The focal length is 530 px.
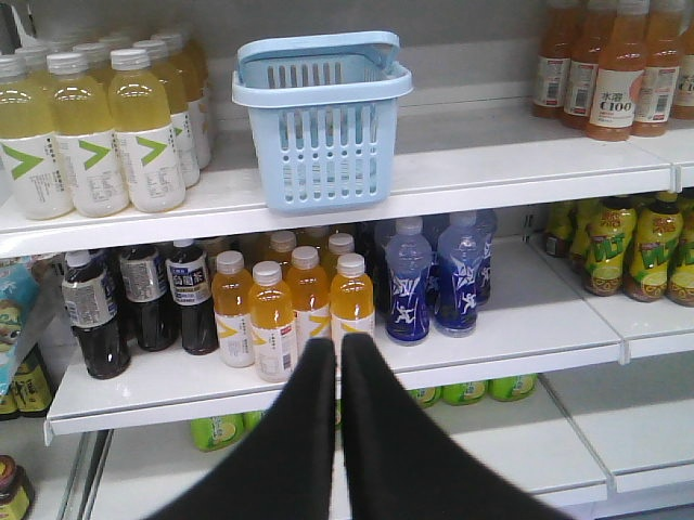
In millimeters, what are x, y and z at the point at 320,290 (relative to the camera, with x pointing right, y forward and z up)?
(-21, 785, -77)

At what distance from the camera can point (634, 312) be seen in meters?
0.923

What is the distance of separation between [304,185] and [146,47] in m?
0.250

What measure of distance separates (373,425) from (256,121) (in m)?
0.519

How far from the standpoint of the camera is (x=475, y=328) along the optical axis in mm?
902

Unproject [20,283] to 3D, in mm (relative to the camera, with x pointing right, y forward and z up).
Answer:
(-527, 901, -74)

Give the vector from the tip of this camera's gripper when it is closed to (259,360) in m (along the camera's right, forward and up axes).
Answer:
(-0.110, 0.666, -0.149)

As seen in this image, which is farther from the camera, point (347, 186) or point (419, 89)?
point (419, 89)

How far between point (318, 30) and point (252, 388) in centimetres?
59.8

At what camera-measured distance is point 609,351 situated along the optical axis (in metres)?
0.863

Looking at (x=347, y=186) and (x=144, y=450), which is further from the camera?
(x=144, y=450)

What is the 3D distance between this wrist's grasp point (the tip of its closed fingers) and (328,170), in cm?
50.1

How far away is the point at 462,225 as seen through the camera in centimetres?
81.5

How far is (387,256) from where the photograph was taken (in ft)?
2.689

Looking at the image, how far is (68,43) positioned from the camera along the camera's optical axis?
679 millimetres

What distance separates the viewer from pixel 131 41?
70.2 cm

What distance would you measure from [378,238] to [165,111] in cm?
39.0

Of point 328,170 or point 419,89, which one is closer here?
point 328,170

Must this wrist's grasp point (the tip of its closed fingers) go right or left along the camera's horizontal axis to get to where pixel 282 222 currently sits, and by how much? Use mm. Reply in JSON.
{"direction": "left", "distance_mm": 65}

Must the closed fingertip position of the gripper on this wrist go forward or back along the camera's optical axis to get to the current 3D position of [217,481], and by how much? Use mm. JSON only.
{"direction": "back", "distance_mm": 55}

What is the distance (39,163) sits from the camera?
0.612 m

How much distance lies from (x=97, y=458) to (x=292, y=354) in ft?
1.678

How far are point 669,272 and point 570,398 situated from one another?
322 mm

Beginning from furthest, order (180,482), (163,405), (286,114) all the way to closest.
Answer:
1. (180,482)
2. (163,405)
3. (286,114)

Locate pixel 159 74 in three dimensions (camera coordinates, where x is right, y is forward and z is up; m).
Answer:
(-0.210, 0.644, 0.198)

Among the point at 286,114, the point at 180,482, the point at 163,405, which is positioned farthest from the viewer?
the point at 180,482

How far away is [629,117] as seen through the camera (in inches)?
31.49
